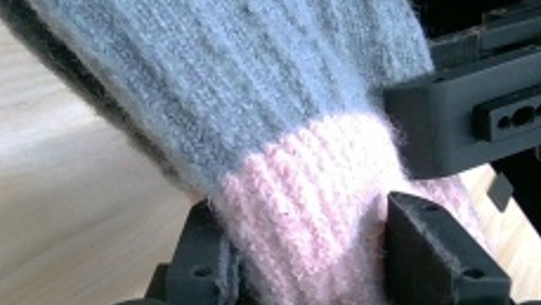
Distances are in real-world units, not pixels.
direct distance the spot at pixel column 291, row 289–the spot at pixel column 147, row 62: 4.3cm.
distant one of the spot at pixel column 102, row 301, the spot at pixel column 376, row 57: The spot at pixel column 102, row 301.
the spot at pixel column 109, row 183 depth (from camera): 22.1cm.
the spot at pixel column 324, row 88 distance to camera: 11.1cm.
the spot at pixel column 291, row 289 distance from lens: 8.2cm.
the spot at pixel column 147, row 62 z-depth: 8.3cm.
